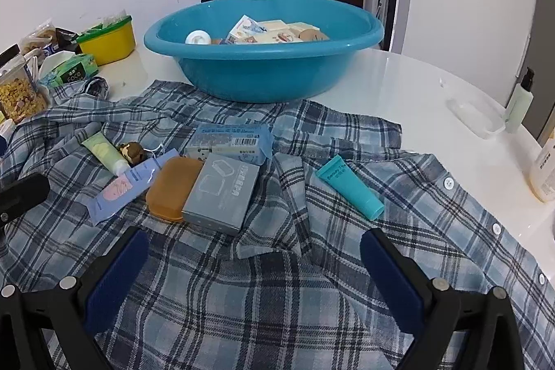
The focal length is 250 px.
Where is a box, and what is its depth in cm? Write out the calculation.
Pixel: (218, 201)
Edge pixels: (194, 185), (249, 202)
Size in the image = √((249 − 194)² + (202 − 185)²) = 58 px
True size ≈ 4.6 cm
Distance from the camera = focal length × true size ÷ size in the image = 250 × 4.6 ÷ 58 = 19.8 cm
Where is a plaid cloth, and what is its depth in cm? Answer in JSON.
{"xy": [268, 319], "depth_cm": 14.0}
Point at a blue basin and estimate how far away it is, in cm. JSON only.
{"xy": [243, 73], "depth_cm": 25.5}
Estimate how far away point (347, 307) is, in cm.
13.1
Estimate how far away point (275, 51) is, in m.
0.210
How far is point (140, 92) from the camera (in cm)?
37.4
